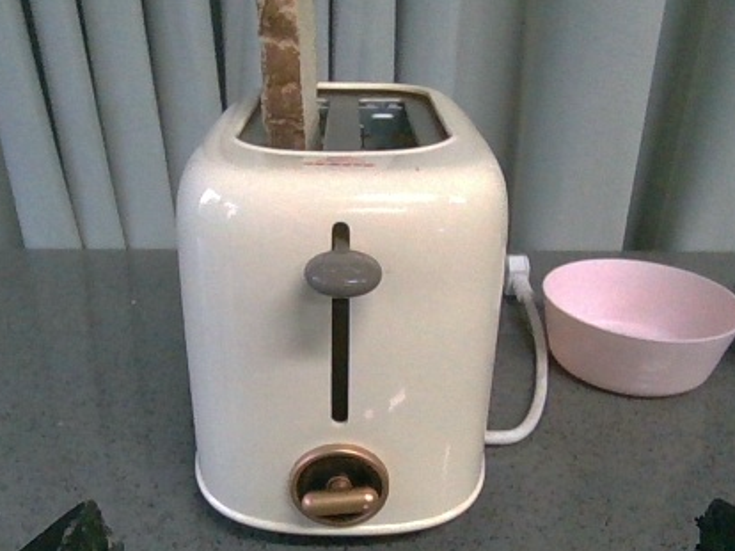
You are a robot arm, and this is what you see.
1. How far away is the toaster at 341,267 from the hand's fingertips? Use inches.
~5.0 inches
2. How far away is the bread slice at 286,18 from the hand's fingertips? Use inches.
~9.6 inches
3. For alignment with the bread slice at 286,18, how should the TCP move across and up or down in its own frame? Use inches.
left: 1.0 inches and up: 1.8 inches
